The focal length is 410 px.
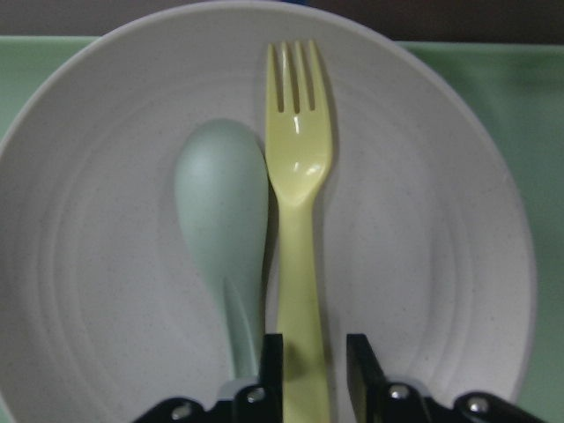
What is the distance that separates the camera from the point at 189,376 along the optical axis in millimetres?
170

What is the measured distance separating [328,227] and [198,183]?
53mm

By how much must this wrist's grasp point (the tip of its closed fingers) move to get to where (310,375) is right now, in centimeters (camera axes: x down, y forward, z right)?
(0.4, -0.5, -0.2)

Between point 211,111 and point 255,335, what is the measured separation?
8.8 centimetres

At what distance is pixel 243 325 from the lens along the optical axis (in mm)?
154

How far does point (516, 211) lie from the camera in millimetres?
129

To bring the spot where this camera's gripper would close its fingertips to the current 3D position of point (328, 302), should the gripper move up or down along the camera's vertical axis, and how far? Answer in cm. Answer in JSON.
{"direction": "up", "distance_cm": 2.2}

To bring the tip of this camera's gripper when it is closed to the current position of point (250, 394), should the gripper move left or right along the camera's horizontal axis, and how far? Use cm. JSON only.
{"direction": "left", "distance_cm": 2.1}

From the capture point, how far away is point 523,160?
158 millimetres

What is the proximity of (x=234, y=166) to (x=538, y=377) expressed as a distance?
0.146 meters

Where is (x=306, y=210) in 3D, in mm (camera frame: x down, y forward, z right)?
(-1, 156, 9)

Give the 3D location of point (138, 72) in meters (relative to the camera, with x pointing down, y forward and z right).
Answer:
(-0.051, 0.148, -0.052)

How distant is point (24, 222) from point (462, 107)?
163 millimetres

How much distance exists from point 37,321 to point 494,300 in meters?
0.174

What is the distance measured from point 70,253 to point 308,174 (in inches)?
4.00

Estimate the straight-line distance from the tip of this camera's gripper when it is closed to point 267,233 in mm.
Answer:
53

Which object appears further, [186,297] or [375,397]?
[186,297]

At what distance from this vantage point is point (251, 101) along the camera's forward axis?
0.517 feet

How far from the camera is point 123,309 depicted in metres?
0.170

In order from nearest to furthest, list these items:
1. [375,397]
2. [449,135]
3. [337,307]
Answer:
[375,397], [449,135], [337,307]

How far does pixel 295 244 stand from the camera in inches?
6.17

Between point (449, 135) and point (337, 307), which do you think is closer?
point (449, 135)

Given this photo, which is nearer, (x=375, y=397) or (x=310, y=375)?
(x=375, y=397)

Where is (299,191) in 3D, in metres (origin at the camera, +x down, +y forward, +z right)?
(-0.008, 0.155, 0.006)

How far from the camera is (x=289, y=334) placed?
15.6 cm

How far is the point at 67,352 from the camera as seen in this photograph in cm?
16.7

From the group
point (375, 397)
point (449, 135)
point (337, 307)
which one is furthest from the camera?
point (337, 307)
